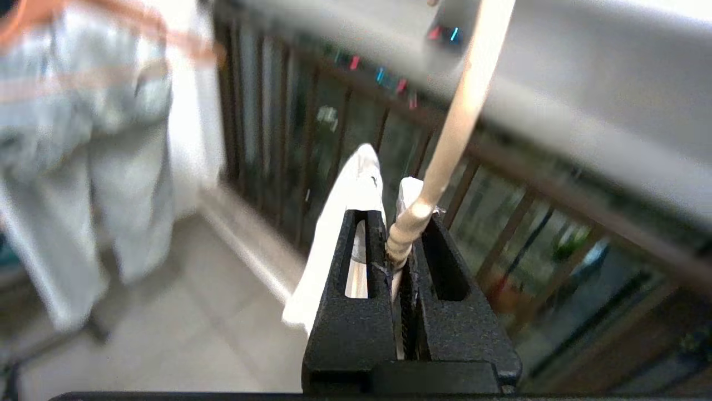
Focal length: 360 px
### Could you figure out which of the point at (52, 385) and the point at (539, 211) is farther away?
the point at (52, 385)

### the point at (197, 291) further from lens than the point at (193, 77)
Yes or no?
yes

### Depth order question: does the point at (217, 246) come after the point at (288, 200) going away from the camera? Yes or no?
yes

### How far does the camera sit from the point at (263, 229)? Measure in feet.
5.1 ft

